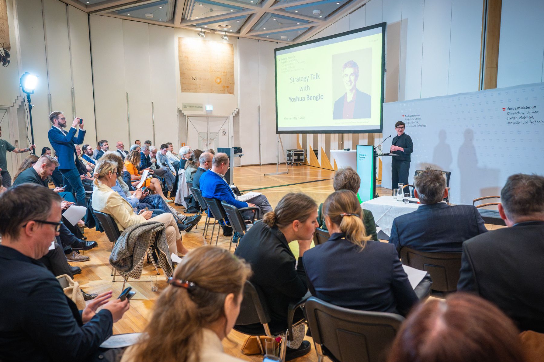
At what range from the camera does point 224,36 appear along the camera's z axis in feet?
45.2

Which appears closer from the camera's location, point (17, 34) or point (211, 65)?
point (17, 34)

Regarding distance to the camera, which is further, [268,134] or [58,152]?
[268,134]

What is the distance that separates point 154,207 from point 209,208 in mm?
822

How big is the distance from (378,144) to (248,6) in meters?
5.59

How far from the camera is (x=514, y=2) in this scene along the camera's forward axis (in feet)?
19.3

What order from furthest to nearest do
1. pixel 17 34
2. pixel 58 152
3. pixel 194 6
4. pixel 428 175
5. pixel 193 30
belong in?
1. pixel 193 30
2. pixel 194 6
3. pixel 17 34
4. pixel 58 152
5. pixel 428 175

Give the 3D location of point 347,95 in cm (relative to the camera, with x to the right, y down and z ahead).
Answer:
(181, -205, 881)

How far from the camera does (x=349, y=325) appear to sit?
1514 mm

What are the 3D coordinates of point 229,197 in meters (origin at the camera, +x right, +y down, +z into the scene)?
(-0.52, 0.20, 4.43)

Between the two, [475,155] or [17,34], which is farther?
[17,34]

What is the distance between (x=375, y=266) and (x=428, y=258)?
1.00 meters

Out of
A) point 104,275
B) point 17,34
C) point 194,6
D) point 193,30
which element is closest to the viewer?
point 104,275

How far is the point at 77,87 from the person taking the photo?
10.8 meters

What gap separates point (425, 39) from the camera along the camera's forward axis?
7796mm

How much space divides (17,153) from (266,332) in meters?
9.50

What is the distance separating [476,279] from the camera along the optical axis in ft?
5.17

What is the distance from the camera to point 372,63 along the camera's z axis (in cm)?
809

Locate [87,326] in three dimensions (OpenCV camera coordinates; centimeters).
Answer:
(-76, 60, 148)

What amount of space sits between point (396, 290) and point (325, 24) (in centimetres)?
1261

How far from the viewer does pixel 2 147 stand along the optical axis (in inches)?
264

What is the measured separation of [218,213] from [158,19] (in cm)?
1021

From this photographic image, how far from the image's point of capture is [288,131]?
35.3 ft
